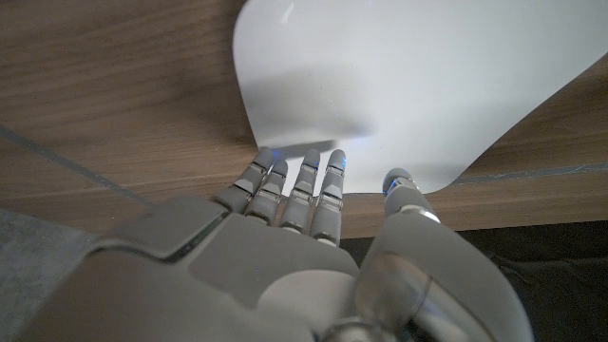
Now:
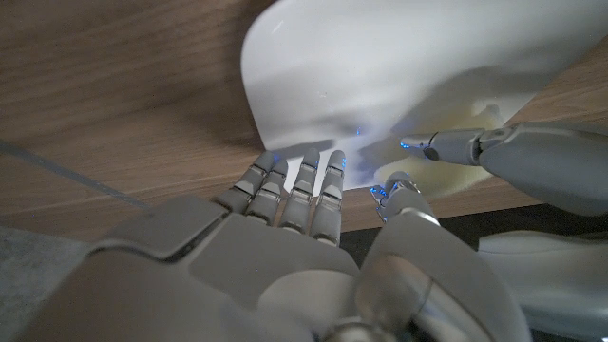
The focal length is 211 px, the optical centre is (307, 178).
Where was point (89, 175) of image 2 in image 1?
[88, 166]
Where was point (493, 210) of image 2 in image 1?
[491, 227]
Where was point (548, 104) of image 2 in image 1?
[536, 124]
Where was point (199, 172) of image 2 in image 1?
[193, 170]
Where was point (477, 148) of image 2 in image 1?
moved
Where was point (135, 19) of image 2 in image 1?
[128, 25]
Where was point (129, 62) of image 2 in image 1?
[123, 64]
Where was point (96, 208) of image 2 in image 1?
[95, 199]
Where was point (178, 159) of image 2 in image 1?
[171, 156]
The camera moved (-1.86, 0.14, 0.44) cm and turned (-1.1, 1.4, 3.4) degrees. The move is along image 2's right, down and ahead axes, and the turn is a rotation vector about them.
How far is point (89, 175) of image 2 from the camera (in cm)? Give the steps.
Match in image 1: (88, 166)
Lens distortion: small
With the camera's turn undone = (88, 166) rotated by (1.1, -1.4, -3.4) degrees = (76, 175)
Disparity in x = 76 - 89 = -13 px
Pixels from centre = 76 - 307 = -231 px
Depth = (focal length * move right - pixels from centre * move ahead) / disparity = (211 * (-1.86) - (-231) * 0.44) / (-13) = (-392.46 - (-101.64)) / (-13) = -290.82 / (-13) = 22.4 cm
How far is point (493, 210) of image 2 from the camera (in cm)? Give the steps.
Match in image 1: (491, 227)
Lens distortion: small
With the camera's turn undone = (491, 227) rotated by (1.1, -1.4, -3.4) degrees = (484, 211)
Disparity in x = 484 - 493 = -9 px, too small to triangulate
Estimated depth ≈ 48.3 cm
